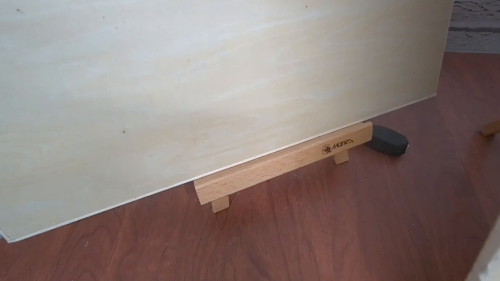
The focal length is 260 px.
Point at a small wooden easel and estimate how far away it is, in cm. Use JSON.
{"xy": [219, 184], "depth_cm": 24.0}
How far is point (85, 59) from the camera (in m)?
0.173
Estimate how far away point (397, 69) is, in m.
0.272
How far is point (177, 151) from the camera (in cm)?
22.8
